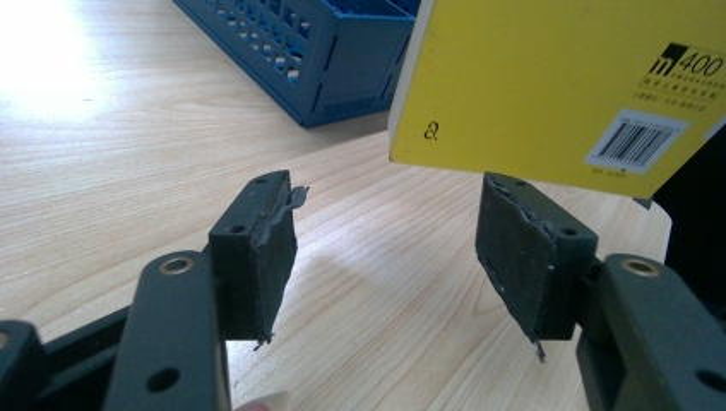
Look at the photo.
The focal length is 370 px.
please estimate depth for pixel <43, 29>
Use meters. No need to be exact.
0.26 m.

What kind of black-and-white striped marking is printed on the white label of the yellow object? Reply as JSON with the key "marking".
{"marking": "barcode"}

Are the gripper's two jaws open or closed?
Open

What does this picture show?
A pair of dark gripper jaws is held open over a light wood-grain table, with a yellow item and a blue plastic basket beyond them.

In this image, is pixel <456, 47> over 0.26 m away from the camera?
No.

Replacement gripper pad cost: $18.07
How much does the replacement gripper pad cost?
$18.07

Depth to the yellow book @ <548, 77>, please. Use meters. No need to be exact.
0.16 m.

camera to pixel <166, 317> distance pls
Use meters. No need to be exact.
0.06 m.

